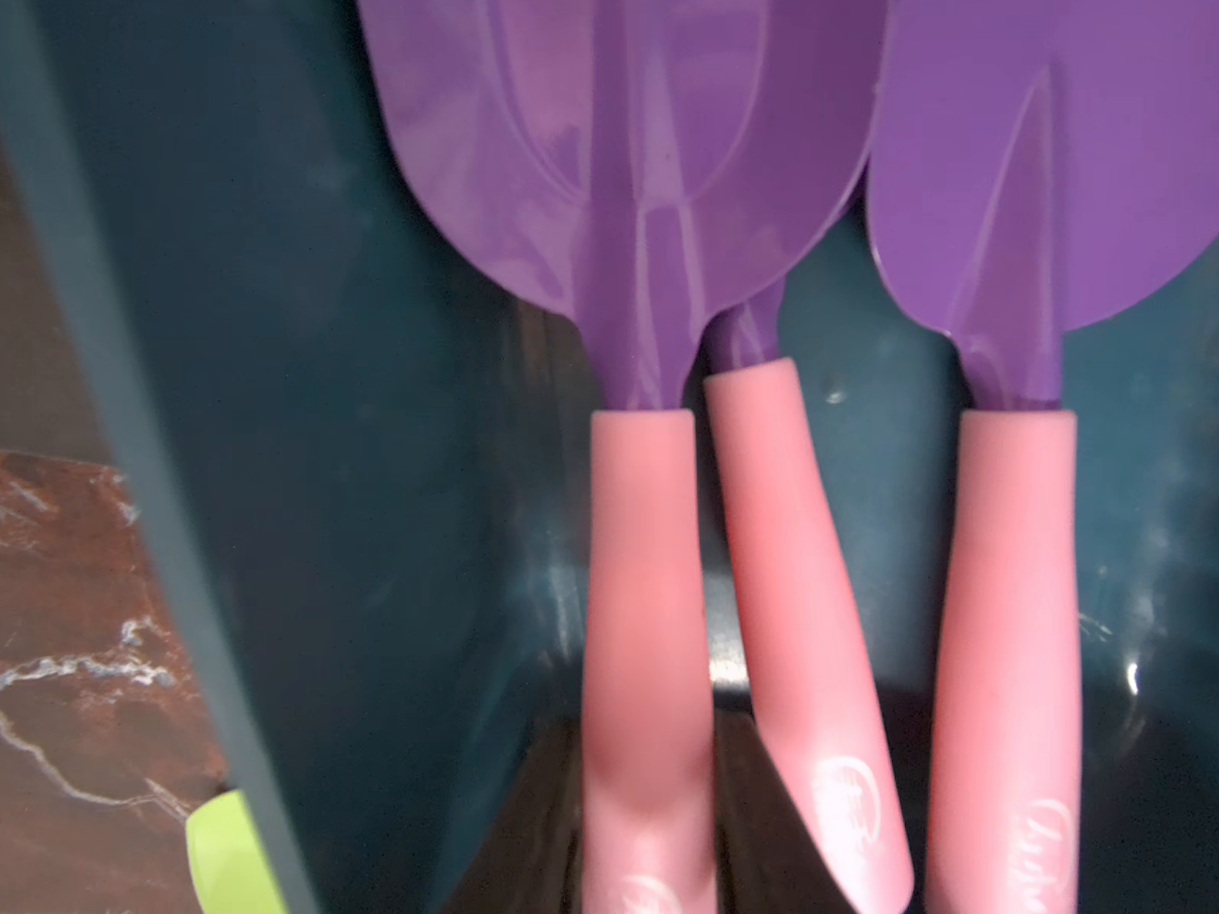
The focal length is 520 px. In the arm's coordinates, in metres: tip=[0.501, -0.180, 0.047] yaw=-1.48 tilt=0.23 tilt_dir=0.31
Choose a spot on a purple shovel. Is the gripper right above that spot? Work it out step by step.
Purple shovel: at (1079, 120)
Going straight down, the gripper lands at: (648, 742)
Offset right in the picture: about 0.068 m
Offset up in the picture: about 0.099 m
Picture right, in the arm's axes = (cos(yaw), sin(yaw)) = (cos(-1.48), sin(-1.48)) = (0.091, -0.996)
Picture up, in the arm's axes = (-sin(yaw), cos(yaw)) = (0.996, 0.091)
Move = offset right * picture right + offset up * picture up = 0.068 * (0.091, -0.996) + 0.099 * (0.996, 0.091) = (0.105, -0.059) m
New position = tip + move = (0.501, -0.180) + (0.105, -0.059) = (0.606, -0.239) m
Length of the move = sqrt(0.105^2 + (-0.059)^2) = 0.120 m
Lined up (within 0.02 m)? 0.120 >= 0.02, so no
